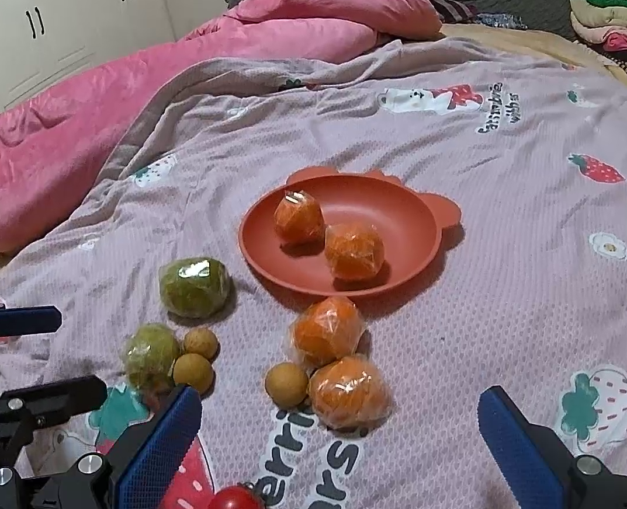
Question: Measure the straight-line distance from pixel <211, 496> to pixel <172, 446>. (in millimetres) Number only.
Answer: 103

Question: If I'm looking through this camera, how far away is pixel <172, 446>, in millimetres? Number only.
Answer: 86

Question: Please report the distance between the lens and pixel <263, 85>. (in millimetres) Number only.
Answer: 513

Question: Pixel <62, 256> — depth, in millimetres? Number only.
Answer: 338

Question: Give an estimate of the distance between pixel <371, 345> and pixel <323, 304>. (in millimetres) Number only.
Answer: 39

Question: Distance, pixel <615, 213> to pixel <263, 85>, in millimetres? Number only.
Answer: 497

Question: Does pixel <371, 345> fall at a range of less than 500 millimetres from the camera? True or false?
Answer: True.

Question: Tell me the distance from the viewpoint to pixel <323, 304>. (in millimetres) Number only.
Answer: 199

